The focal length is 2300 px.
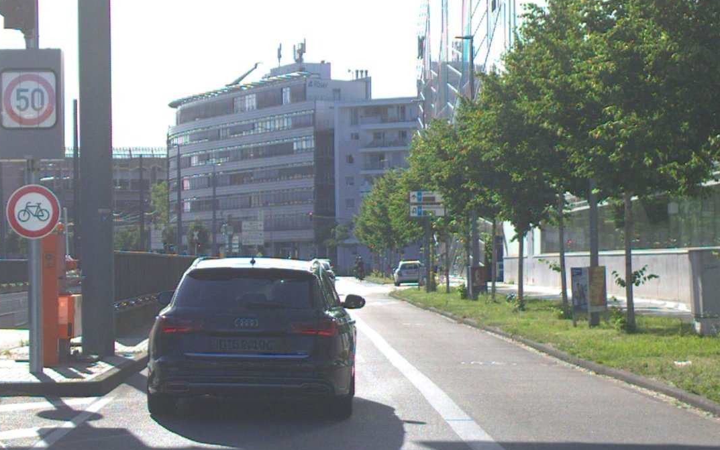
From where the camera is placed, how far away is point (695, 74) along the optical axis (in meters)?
28.8

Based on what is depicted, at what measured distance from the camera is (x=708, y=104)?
1160 inches

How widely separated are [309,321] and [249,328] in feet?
1.71

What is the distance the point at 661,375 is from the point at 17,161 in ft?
26.3

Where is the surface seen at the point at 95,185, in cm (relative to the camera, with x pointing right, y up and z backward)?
(-299, 44, -2599)

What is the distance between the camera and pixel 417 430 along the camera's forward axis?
761 inches

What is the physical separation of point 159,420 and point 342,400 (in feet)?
5.30

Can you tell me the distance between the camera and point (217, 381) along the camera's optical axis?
19322 mm

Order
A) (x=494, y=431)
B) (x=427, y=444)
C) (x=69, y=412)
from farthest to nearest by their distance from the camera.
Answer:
(x=69, y=412), (x=494, y=431), (x=427, y=444)

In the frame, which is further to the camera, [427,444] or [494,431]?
[494,431]

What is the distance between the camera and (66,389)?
2349cm

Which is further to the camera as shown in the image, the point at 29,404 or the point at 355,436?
the point at 29,404

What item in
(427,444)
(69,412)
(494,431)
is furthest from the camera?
(69,412)

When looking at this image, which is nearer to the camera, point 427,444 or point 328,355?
point 427,444

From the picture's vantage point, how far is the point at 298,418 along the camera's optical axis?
2041 cm

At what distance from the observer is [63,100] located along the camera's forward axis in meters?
25.4

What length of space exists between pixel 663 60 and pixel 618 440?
12.0 meters

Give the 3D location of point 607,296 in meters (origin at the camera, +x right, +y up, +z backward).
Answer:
(4.83, -1.39, -44.87)

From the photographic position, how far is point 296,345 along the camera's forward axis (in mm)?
19302

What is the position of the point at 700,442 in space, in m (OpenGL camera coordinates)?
(2.74, -1.75, -18.54)

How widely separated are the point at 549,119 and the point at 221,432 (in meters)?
22.4

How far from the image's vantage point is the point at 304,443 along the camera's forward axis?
17.8 metres

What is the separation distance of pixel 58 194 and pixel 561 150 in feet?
81.1
